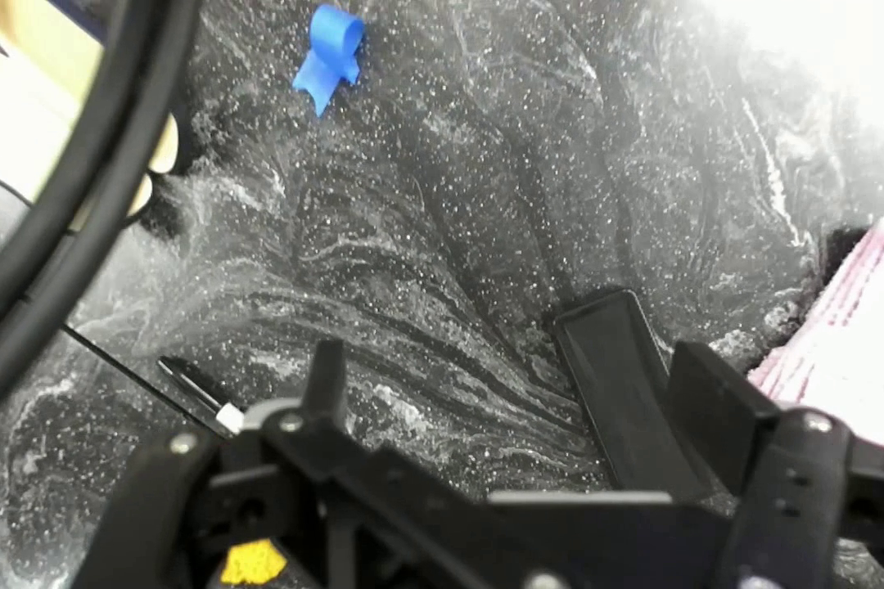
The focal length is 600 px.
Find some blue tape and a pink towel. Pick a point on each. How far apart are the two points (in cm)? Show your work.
Blue tape: pixel (335, 31), depth ~ 33.3 cm
Pink towel: pixel (836, 370), depth ~ 32.2 cm
Offset in the image plane ~ 32.8 cm
Depth offset = 33.3 - 32.2 = 1.1 cm
Straight-line distance = sqrt(offset in the image plane**2 + depth offset**2) = sqrt(32.8**2 + 1.1**2) = 32.8 cm
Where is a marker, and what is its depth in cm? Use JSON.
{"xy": [182, 370], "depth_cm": 37.8}
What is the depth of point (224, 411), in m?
0.373
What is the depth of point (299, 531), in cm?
11.5
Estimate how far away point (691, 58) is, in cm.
34.1
